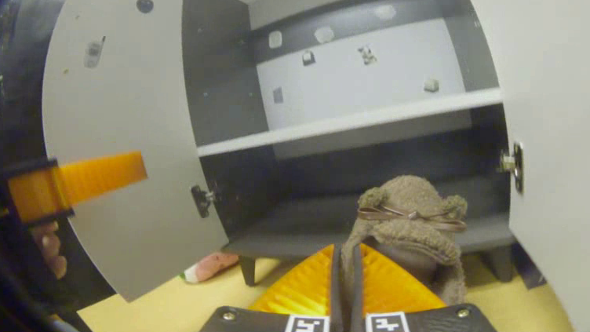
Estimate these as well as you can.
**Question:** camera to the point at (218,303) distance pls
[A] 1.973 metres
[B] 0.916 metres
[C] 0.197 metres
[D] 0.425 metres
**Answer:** D

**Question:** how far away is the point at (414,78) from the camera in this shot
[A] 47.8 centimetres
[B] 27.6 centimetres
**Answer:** A

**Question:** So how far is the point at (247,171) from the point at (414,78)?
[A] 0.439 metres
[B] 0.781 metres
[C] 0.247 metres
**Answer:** A

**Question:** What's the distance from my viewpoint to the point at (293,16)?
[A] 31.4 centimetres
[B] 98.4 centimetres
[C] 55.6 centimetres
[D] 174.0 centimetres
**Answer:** C

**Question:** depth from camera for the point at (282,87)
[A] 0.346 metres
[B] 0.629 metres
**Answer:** B

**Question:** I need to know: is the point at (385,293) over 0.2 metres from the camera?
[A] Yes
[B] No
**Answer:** B

